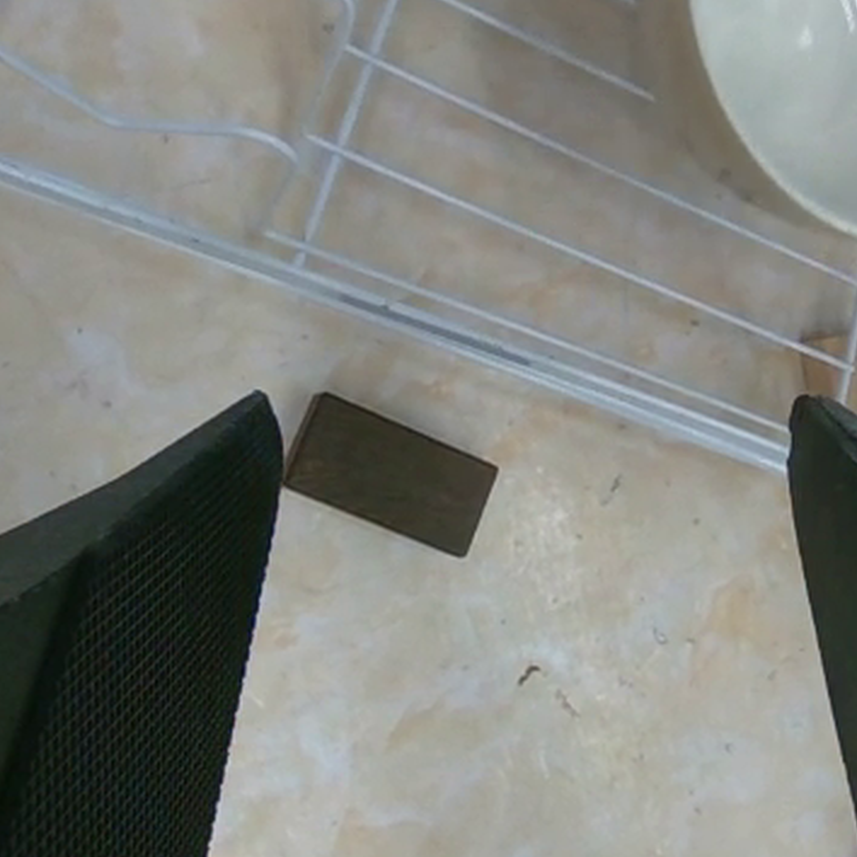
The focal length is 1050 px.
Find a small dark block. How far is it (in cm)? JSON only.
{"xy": [371, 468], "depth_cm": 30.8}
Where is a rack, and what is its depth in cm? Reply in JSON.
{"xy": [364, 124], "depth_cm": 33.7}
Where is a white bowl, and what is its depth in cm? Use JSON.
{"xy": [855, 56], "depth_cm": 28.8}
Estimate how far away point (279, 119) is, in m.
0.327
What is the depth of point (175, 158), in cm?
31.3
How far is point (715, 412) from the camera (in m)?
0.369
